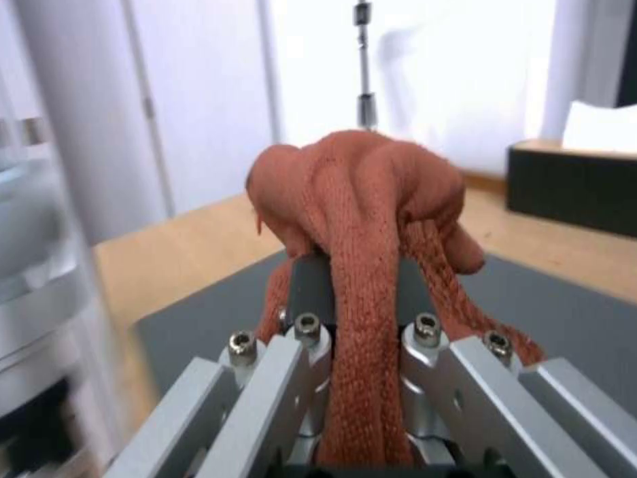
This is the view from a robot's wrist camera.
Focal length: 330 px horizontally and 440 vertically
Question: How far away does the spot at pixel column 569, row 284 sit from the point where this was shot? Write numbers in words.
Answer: Thirty-eight centimetres.

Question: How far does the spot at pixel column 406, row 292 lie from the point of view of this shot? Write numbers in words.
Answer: Eleven centimetres.

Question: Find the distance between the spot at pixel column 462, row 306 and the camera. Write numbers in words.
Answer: Fourteen centimetres.

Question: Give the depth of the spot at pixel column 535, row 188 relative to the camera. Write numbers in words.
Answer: Fifty-five centimetres.

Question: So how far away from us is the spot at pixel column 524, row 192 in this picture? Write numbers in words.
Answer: Fifty-six centimetres.

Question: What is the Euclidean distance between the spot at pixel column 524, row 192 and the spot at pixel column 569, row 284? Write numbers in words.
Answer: Twenty-one centimetres.

